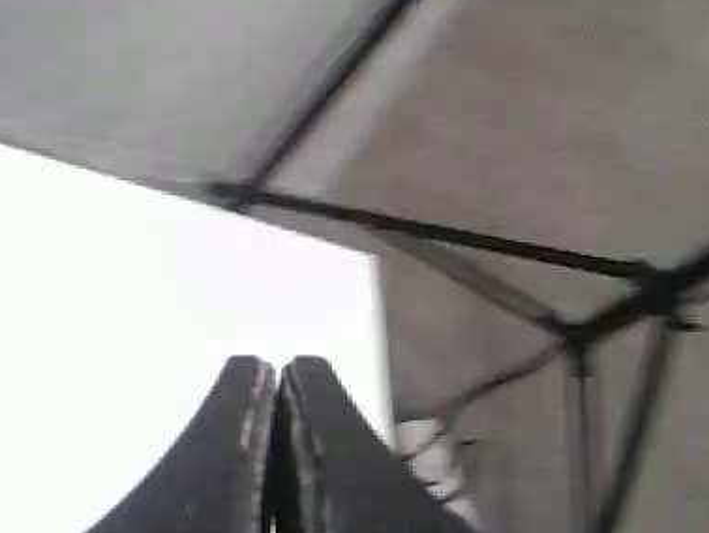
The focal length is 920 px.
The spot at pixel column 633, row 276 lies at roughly 123.8 cm from the camera.
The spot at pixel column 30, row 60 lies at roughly 89.7 cm from the camera.
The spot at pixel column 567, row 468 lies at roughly 161.3 cm from the camera.
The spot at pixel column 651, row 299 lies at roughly 122.8 cm from the camera.
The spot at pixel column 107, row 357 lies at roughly 44.0 cm from the camera.
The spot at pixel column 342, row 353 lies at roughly 51.5 cm from the camera.
